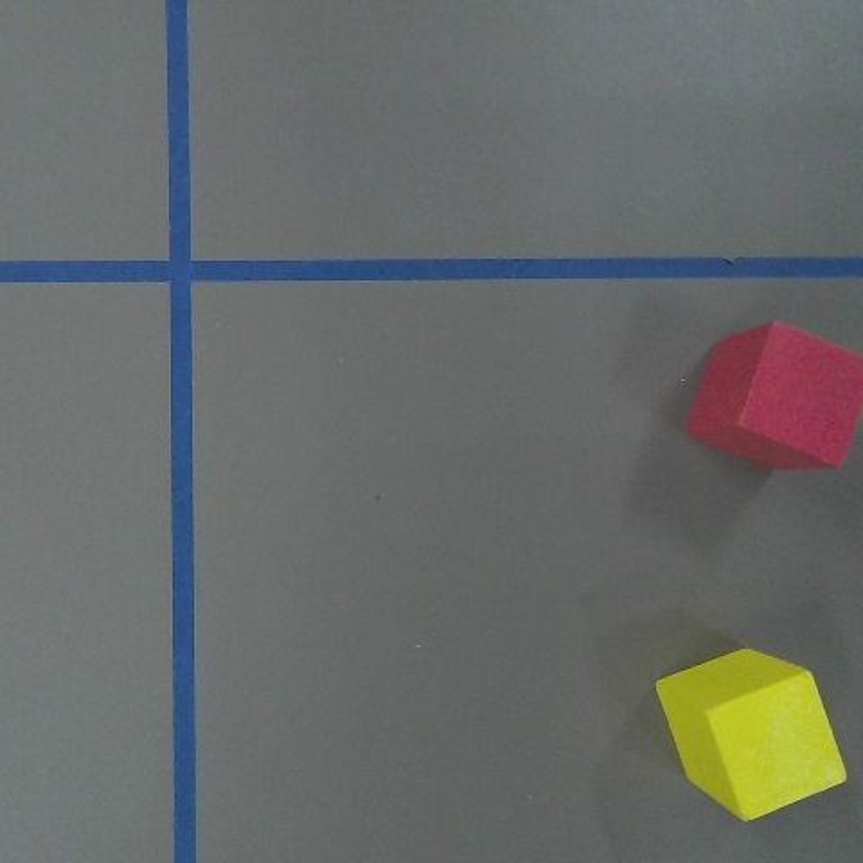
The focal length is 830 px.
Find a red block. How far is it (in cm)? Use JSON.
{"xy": [781, 400], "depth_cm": 35.6}
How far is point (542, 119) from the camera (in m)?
0.41
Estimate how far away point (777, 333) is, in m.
0.36
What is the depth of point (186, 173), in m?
0.40
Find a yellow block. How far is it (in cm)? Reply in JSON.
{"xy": [745, 711], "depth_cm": 34.8}
